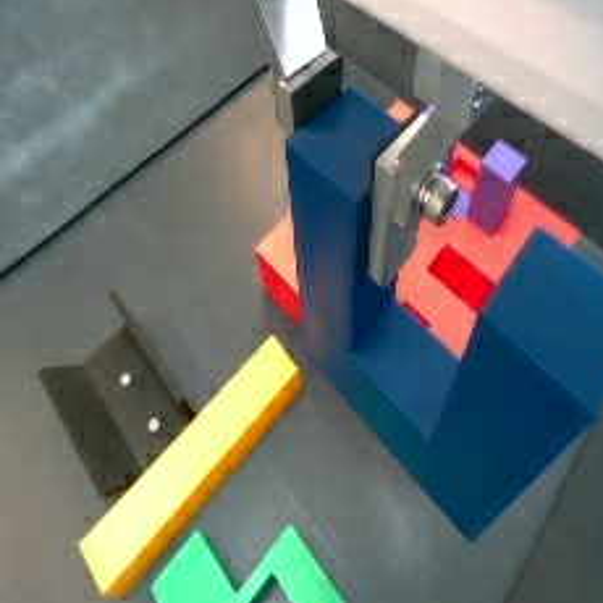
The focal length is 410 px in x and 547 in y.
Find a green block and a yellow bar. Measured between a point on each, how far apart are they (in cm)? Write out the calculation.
Green block: at (195, 593), depth ≈ 30.6 cm
Yellow bar: at (124, 546), depth ≈ 31.3 cm
Difference in the image plane ≈ 6.2 cm
Depth difference = 31.3 − 30.6 = 0.7 cm
Straight-line distance = √(difference in the image plane² + depth difference²) = √(6.2² + 0.7²) = 6.2 cm
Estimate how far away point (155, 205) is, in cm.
50.4
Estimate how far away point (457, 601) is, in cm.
32.6
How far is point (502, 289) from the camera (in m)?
0.109
